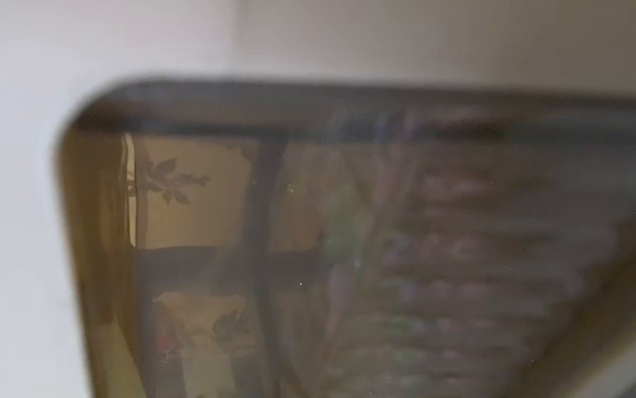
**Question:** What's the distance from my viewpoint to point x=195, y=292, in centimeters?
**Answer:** 6.2 centimeters.

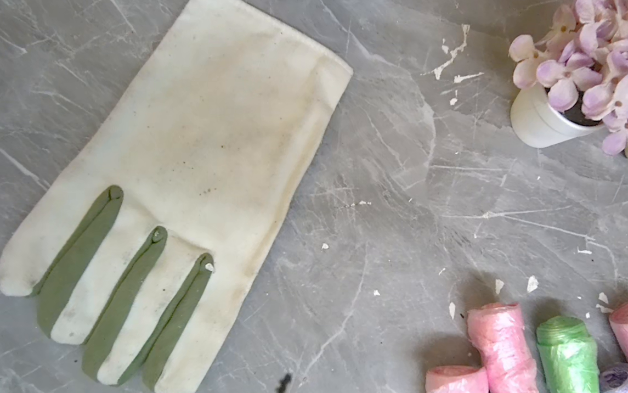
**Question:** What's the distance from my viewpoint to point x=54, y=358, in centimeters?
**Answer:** 25.8 centimeters.

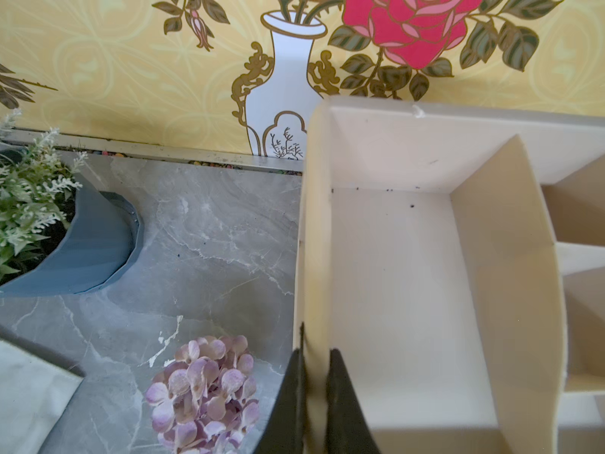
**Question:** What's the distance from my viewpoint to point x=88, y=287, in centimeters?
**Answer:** 31.6 centimeters.

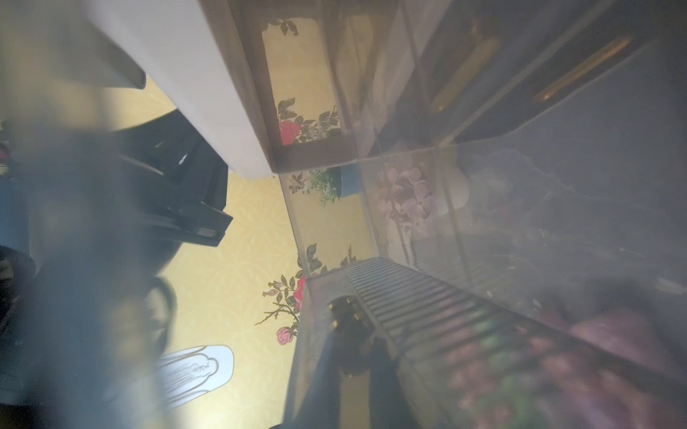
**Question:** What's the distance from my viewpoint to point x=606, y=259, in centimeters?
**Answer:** 17.6 centimeters.

